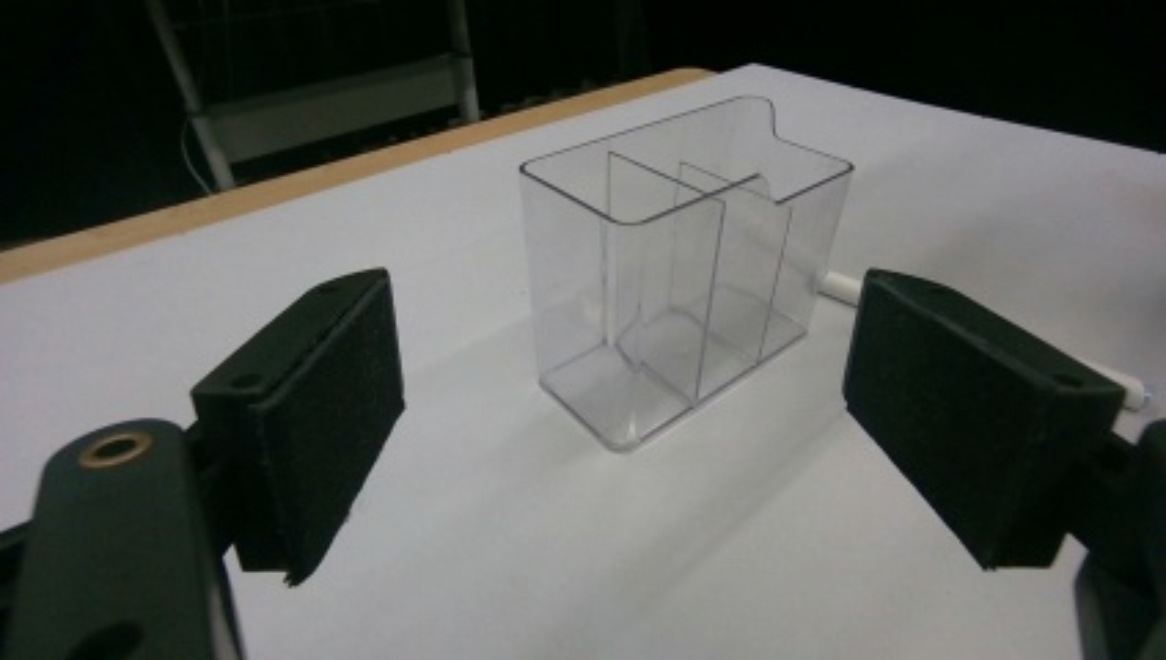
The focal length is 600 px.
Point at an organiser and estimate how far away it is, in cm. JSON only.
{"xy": [683, 213], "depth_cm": 18.9}
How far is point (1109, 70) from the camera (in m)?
0.65
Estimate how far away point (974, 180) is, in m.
0.44
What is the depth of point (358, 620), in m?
0.19
